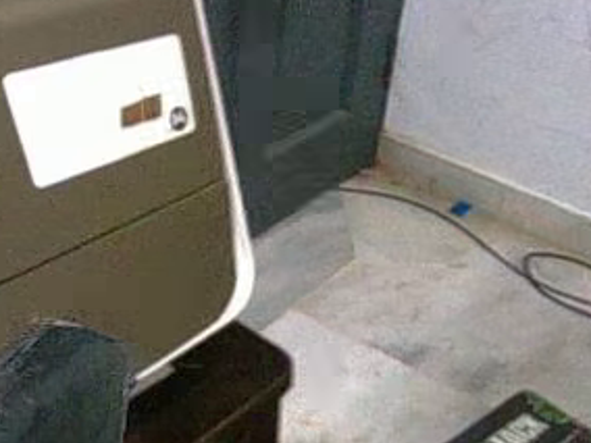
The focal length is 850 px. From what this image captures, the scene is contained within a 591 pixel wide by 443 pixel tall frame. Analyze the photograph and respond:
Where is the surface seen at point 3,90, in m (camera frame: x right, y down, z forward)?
(-0.121, -0.053, 0.366)

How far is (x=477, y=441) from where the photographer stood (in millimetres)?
911

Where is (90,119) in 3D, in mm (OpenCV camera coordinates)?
(-93, -45, 397)

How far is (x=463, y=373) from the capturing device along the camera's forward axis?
1.200m

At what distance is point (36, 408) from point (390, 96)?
1.563 metres

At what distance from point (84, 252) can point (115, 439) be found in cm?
31.9

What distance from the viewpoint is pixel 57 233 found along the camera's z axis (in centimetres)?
39.3

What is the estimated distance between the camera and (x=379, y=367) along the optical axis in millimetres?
1201

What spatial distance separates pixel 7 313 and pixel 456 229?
47.28 inches

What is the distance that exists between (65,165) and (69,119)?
0.020 meters

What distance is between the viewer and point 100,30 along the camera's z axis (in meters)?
0.397

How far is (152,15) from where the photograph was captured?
0.417 m

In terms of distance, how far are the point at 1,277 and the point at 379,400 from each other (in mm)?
836

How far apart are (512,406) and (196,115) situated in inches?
25.77

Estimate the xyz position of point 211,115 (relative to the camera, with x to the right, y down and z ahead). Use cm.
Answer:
(-4.4, -5.4, 45.3)

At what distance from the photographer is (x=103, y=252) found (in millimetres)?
413

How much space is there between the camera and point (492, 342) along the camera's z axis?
4.134 ft

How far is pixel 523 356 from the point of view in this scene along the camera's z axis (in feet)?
4.058
